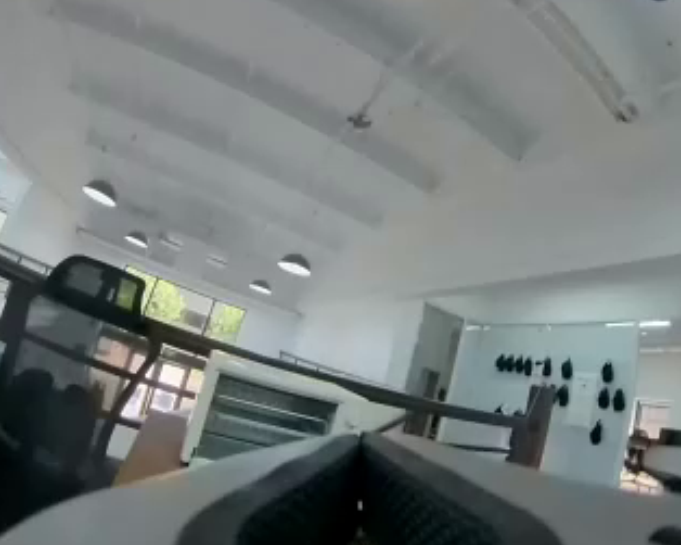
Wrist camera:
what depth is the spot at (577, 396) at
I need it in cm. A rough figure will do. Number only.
338
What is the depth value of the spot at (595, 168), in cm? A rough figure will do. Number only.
224
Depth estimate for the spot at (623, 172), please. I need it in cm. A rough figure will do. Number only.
198
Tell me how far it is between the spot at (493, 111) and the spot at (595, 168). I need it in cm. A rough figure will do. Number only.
112
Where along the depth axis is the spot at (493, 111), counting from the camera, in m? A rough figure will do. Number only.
2.83
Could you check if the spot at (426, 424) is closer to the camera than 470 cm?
Yes
